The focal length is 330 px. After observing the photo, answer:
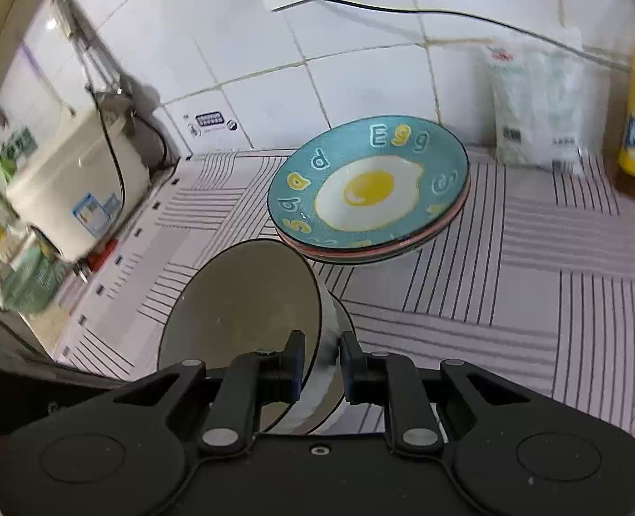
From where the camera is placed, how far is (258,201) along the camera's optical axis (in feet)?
1.348

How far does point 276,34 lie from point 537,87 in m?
0.291

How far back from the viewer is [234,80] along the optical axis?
0.415 meters

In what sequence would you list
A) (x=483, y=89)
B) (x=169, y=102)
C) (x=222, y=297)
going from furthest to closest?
(x=169, y=102) → (x=483, y=89) → (x=222, y=297)

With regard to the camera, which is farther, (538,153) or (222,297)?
(538,153)

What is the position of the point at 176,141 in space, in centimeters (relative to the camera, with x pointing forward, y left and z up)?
(57.0, 26.5, 22.0)

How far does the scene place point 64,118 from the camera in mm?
612

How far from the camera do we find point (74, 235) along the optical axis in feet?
1.469

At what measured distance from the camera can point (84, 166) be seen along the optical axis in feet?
1.401

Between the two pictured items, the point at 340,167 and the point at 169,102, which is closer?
the point at 340,167

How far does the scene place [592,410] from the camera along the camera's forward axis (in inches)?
5.87

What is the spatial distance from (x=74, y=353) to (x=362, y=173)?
1.449 ft

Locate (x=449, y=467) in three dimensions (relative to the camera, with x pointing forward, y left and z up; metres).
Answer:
(0.047, -0.023, -0.037)

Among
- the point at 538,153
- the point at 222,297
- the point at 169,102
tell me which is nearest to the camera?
the point at 222,297

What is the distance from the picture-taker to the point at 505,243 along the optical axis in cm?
25.5

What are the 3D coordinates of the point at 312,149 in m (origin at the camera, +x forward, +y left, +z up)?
(0.366, 0.006, 0.122)

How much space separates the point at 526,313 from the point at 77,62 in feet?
2.635

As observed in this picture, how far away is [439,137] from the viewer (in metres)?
0.305

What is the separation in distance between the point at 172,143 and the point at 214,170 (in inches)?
6.25

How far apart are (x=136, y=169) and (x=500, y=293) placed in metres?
0.589

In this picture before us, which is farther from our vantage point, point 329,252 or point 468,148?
point 468,148

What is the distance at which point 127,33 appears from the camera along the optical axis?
0.384 metres

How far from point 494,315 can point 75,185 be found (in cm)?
57.2
